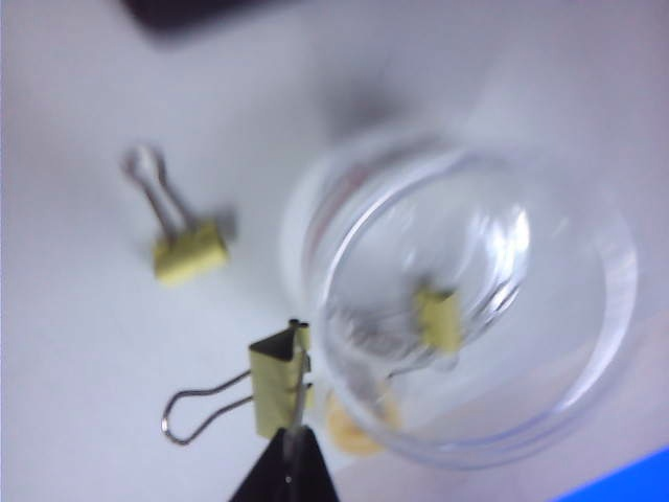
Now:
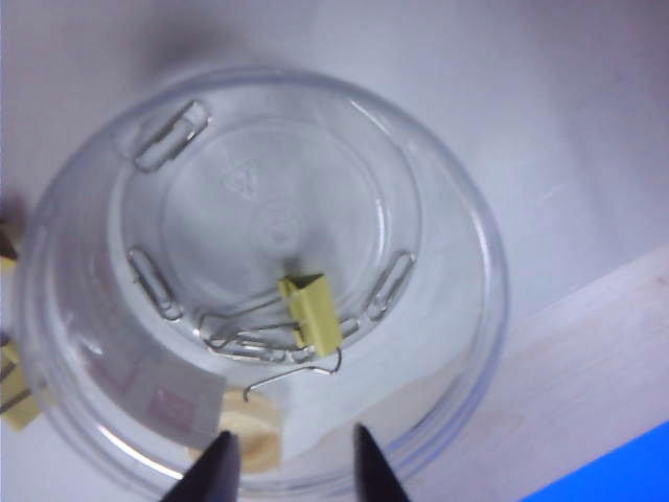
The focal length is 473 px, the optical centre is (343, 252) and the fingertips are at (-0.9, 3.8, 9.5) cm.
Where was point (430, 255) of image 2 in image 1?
[522, 289]
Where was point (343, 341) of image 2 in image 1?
[460, 343]
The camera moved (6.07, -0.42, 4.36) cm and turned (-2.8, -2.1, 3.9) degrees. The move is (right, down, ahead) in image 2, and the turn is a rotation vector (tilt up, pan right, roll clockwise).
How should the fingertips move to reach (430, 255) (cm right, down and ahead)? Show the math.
Same point in image 1: (522, 289)
Lens distortion: small
With the camera's turn undone = (522, 289) rotated by (2.8, 2.1, -3.9) degrees = (543, 253)
Shift in x = 543 - 430 = 113 px
Pixels from centre = 543 - 343 = 200 px
Depth = (focal length * move right - pixels from centre * move ahead) / shift = (473 * 6.07 - 200 * 4.36) / 113 = (2871.11 - 872) / 113 = 1999.11 / 113 = 17.7 cm
Right of the camera = (x - centre x) * depth / focal length = (430 - 343) * 17.7 / 473 = 3.3 cm
Down from the camera = (y - centre y) * depth / focal length = (255 - 252) * 17.7 / 473 = 0.1 cm
Offset = (right, down, depth) - fingertips = (3.3, 0.1, 17.7) - (-0.9, 3.8, 9.5) = (4.2, -3.7, 8.2) cm
Between the fingers? no
